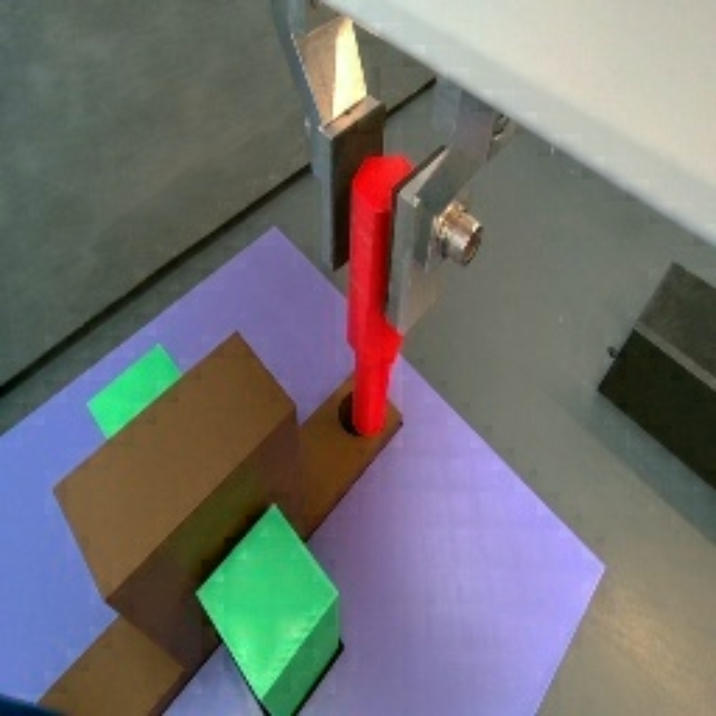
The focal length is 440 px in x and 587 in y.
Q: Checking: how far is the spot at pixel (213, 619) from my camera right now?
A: Approx. 12.3 centimeters.
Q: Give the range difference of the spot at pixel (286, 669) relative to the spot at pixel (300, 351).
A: Approx. -11.6 centimeters.
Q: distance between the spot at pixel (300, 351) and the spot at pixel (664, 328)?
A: Approx. 26.1 centimeters.
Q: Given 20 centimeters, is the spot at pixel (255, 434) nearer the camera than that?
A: Yes.
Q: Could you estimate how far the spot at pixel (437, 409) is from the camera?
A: Approx. 22.3 centimeters.
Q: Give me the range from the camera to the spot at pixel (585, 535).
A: Approx. 25.1 centimeters.
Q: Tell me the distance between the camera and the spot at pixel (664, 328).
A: Approx. 30.9 centimeters.
